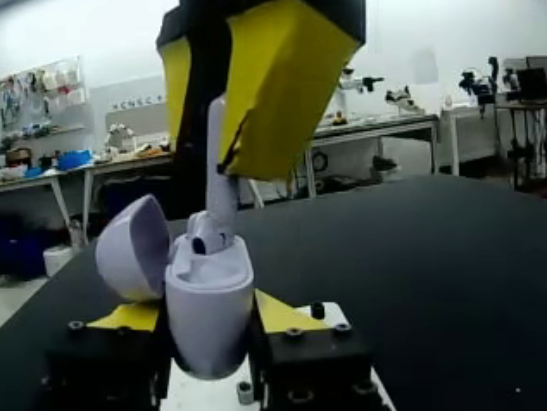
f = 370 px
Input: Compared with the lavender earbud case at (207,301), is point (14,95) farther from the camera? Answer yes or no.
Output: yes
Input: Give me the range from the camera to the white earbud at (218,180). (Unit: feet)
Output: 0.3 ft
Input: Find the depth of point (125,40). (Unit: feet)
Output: 8.9 ft
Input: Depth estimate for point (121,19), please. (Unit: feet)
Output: 8.8 ft
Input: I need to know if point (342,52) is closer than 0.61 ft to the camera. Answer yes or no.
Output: yes
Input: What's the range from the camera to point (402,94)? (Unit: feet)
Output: 7.8 ft
